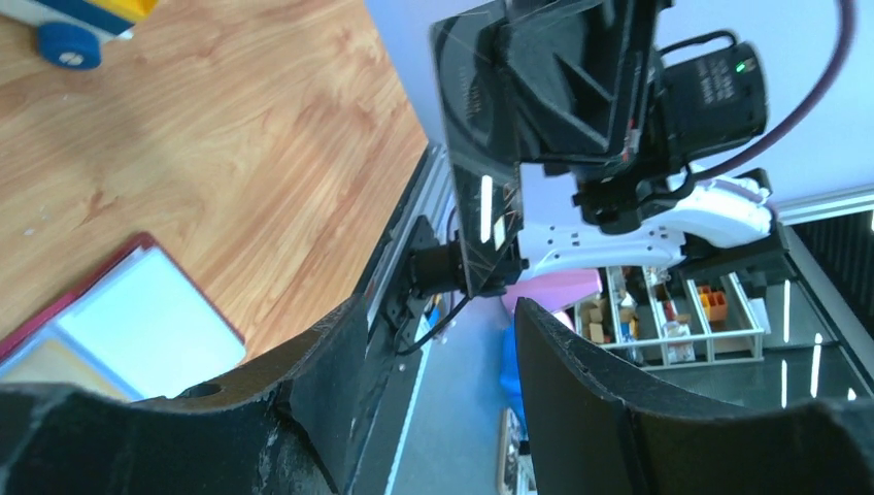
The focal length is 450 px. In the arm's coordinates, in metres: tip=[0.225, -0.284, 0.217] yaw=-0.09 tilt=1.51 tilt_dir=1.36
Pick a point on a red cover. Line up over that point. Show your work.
Red cover: at (140, 239)
Where the gripper would land: (100, 376)
Error right in the picture ≈ -0.007 m (as if seen from straight overhead; perspective puts the point's pixel right of the landing spot)
Error up in the picture ≈ 0.082 m
Picture right, in the arm's axes = (cos(yaw), sin(yaw)) = (cos(-0.09), sin(-0.09)) = (0.996, -0.090)
Picture up, in the arm's axes = (-sin(yaw), cos(yaw)) = (0.090, 0.996)
Move = error right × picture right + error up × picture up = -0.007 × (0.996, -0.090) + 0.082 × (0.090, 0.996) = (0.000, 0.082) m
New position = tip + move = (0.225, -0.284) + (0.000, 0.082) = (0.225, -0.202) m
Length of the move = √(0.000² + 0.082²) = 0.082 m
Already lined up (within 0.02 m)? 0.082 ≥ 0.02, so no
